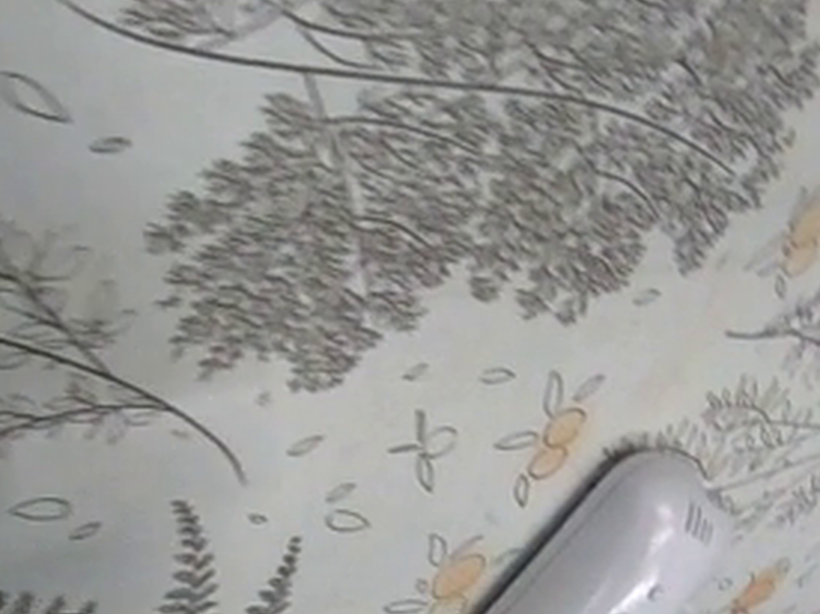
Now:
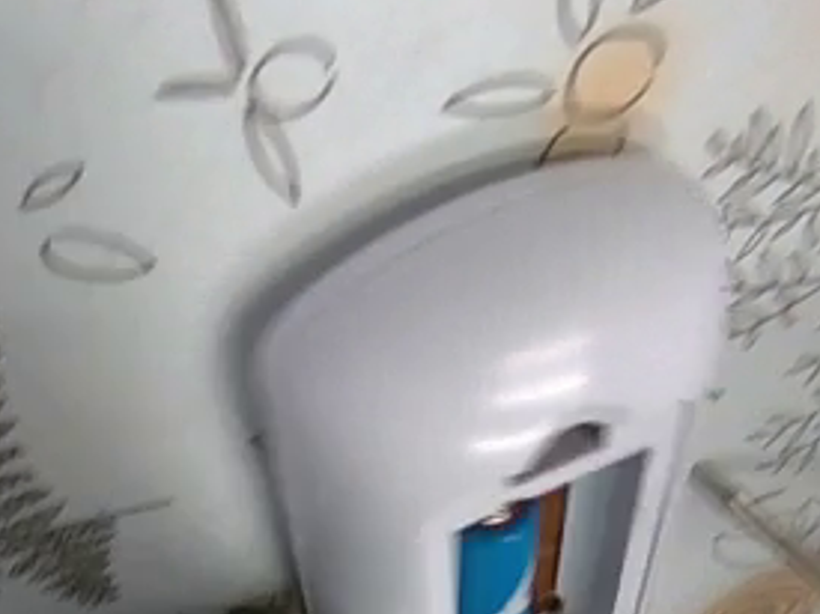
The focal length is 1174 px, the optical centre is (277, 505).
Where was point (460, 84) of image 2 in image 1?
[502, 437]
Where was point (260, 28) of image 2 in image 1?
[432, 424]
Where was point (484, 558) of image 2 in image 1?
moved
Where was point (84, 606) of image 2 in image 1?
out of view
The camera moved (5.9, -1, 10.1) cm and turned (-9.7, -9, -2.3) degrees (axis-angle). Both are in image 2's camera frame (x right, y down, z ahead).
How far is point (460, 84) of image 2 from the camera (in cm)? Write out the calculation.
Same point in image 1: (502, 437)
Lens distortion: small
With the camera's turn undone = (502, 437) rotated by (9.7, 9, 2.3) degrees = (716, 239)
Parallax in x = 716 − 460 = 256 px
Pixels from centre = 716 − 277 = 439 px
Depth = (focal length × move right − pixels from centre × move ahead) / parallax = (1174 × 5.9 − 439 × 10.1) / 256 = (6926.6 − 4433.9) / 256 = 2492.7 / 256 = 9.7 cm
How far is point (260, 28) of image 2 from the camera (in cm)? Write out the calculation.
Same point in image 1: (432, 424)
Lens distortion: small
With the camera's turn undone = (432, 424) rotated by (9.7, 9, 2.3) degrees = (640, 224)
Parallax in x = 640 − 260 = 380 px
Pixels from centre = 640 − 277 = 363 px
Depth = (focal length × move right − pixels from centre × move ahead) / parallax = (1174 × 5.9 − 363 × 10.1) / 380 = (6926.6 − 3666.3) / 380 = 3260.3 / 380 = 8.6 cm
